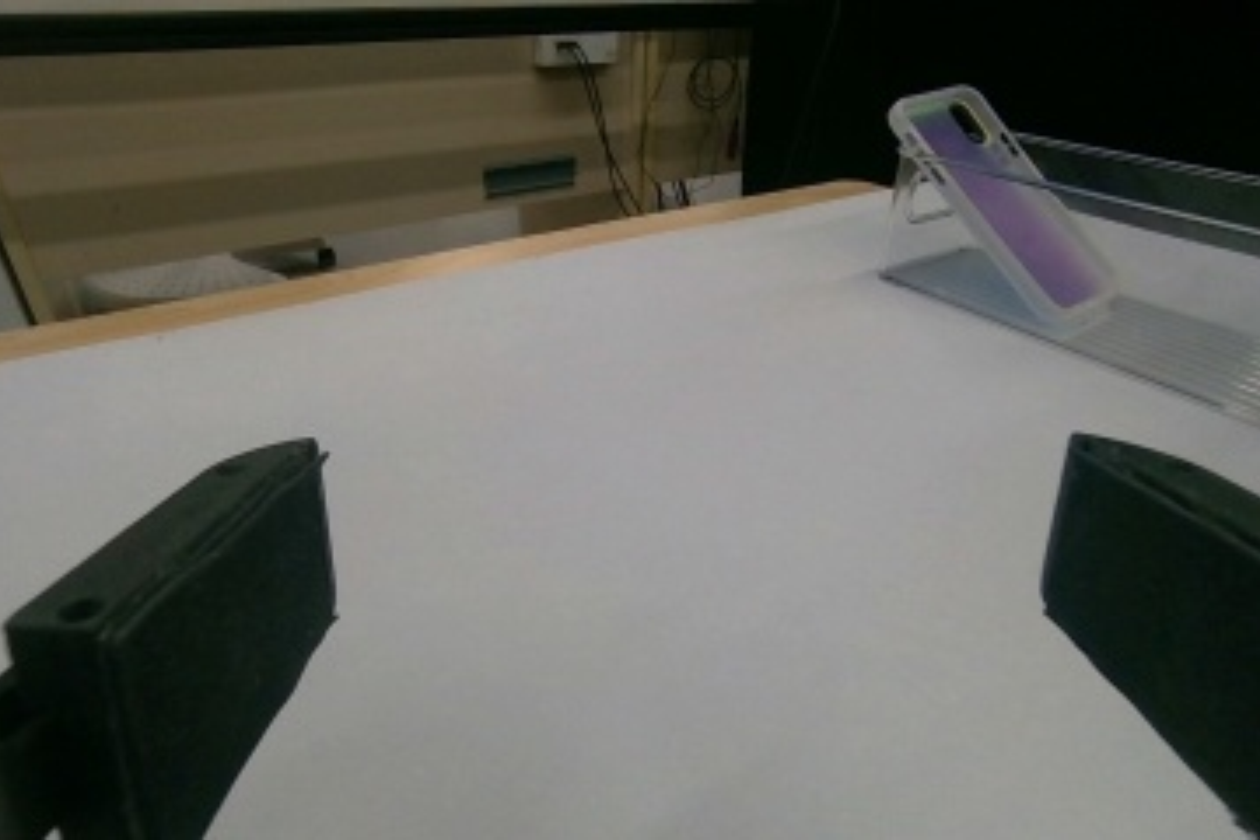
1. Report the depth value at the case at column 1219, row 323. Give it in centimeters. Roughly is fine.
38 centimeters
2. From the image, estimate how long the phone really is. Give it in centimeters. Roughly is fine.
15 centimeters
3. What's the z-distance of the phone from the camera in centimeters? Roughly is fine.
41 centimeters
